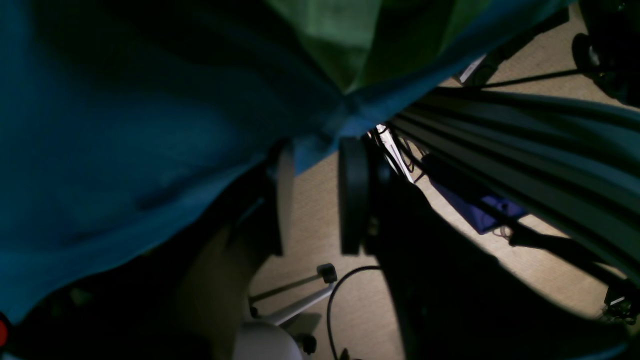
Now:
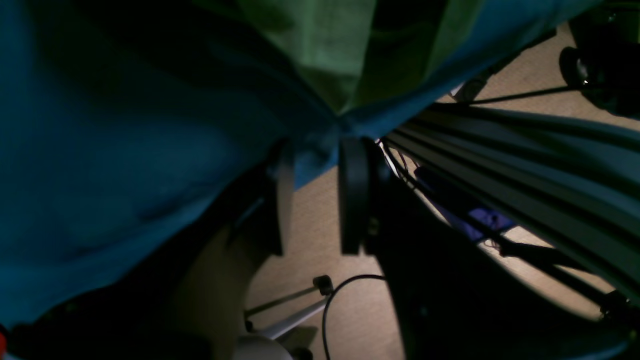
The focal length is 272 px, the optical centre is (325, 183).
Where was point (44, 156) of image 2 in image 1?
[39, 138]
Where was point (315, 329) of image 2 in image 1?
[318, 315]
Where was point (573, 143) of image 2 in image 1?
[591, 126]
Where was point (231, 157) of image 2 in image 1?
[232, 140]
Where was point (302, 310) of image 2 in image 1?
[306, 297]
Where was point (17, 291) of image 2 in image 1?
[20, 276]
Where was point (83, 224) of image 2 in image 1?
[82, 209]
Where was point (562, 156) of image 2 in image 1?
[579, 140]
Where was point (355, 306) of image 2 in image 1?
[359, 294]
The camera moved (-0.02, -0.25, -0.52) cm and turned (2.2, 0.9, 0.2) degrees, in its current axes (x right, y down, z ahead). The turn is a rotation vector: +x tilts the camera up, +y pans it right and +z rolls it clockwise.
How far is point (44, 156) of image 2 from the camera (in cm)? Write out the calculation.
Match in image 1: (39, 138)
Lens distortion: small
Without the rotation = (39, 138) rotated by (-2.2, -0.9, -0.2) degrees = (31, 149)
Parallax in x = 31 − 44 = -13 px
Pixels from centre = 31 − 325 = -294 px
Depth = (focal length × move right − pixels from centre × move ahead) / parallax = (272 × (-0.02) − (-294) × (-0.52)) / (-13) = (-5.44 − 152.88) / (-13) = -158.32 / (-13) = 12.2 cm
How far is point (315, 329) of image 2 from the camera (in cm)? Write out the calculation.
Match in image 1: (318, 315)
Lens distortion: small
Without the rotation = (318, 315) rotated by (-2.2, -0.9, -0.2) degrees = (314, 328)
Parallax in x = 314 − 315 = -1 px, too small to triangulate
Depth by eye ≈ 110.7 cm
